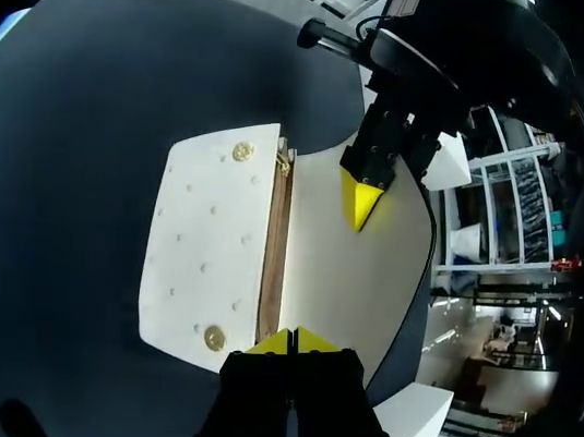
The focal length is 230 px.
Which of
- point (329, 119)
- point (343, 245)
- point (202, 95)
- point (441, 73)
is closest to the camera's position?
point (441, 73)

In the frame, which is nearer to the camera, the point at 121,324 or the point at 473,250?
the point at 121,324

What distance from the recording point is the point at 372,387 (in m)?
0.379

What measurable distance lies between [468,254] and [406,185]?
94.39 inches

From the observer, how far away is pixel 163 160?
241 millimetres

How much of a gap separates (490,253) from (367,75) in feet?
7.076

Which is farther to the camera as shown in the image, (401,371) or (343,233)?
(401,371)

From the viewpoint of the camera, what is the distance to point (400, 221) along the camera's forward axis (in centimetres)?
11.8

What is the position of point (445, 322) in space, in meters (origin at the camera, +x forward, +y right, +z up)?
(2.360, 2.073, -1.324)

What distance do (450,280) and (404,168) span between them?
7.418ft

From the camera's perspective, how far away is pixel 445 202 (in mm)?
2023

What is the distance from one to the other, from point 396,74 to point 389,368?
0.553 meters

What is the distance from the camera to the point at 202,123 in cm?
27.4

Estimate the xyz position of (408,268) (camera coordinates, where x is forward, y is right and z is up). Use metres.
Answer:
(0.105, 0.059, -0.024)

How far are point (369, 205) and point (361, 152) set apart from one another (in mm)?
34

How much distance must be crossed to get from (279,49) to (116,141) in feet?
1.142

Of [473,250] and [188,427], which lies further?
[473,250]

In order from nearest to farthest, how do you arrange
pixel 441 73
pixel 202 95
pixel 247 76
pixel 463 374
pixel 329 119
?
pixel 441 73, pixel 202 95, pixel 247 76, pixel 329 119, pixel 463 374

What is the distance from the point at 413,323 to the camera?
483 millimetres

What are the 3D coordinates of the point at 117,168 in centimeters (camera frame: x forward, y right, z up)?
(20.8, -20.1, 6.4)

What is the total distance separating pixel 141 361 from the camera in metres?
0.185

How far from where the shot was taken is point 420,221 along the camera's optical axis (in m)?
0.104

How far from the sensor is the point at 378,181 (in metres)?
0.127
